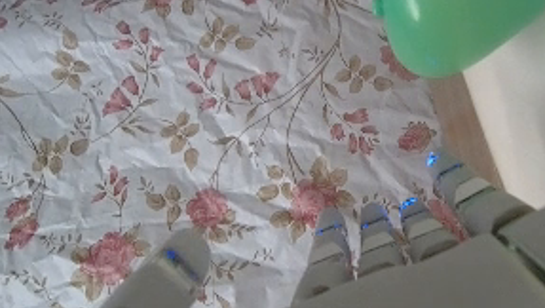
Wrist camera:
the surface at (329, 139) z-depth = 50.3 centimetres.
the surface at (67, 166) camera distance = 56.8 centimetres.
line length the surface at (299, 90) to the surface at (107, 116) = 23.6 centimetres.
camera range to the surface at (107, 116) = 57.4 centimetres.
direct distance the surface at (67, 166)–the surface at (274, 211) = 25.5 centimetres.
sensor-to-surface at (299, 90) distance = 52.1 centimetres.
distance camera to the surface at (200, 160) = 53.3 centimetres.
